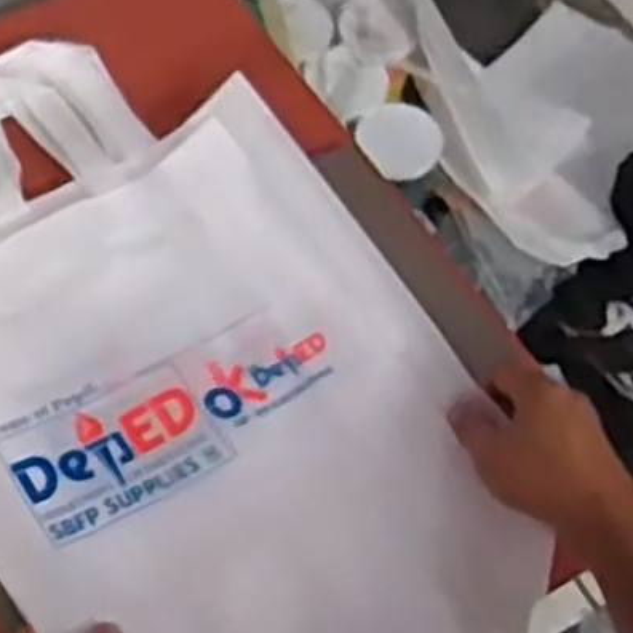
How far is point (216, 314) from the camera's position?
75.8 centimetres

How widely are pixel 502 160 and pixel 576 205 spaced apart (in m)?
0.133

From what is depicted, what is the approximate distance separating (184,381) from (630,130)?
36.46 inches

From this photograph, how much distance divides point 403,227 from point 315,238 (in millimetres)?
61

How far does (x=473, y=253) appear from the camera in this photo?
126.6 centimetres

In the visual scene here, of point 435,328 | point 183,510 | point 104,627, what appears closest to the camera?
point 104,627

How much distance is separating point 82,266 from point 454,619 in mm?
344

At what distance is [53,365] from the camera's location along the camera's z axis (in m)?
0.716

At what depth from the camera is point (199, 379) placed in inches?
28.29

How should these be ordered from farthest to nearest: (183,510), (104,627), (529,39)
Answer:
(529,39) → (183,510) → (104,627)

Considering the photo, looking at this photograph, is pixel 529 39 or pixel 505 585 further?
pixel 529 39

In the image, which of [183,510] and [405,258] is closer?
[183,510]

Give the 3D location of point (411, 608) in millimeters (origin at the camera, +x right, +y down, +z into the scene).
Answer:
(58, 178, 668)

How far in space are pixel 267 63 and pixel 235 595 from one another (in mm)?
427

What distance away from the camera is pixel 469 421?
0.709 m

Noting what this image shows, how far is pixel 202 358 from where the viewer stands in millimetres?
729

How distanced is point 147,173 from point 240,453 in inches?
9.11

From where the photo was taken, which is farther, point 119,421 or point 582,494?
point 119,421

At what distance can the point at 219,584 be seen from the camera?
2.119 feet

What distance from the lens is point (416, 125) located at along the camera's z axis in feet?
4.212

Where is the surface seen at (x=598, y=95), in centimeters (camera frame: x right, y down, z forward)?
(35.7, -28.0, 149.9)

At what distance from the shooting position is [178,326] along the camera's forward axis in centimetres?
75.2

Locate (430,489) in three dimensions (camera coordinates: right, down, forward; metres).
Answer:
(0.071, 0.109, 0.696)
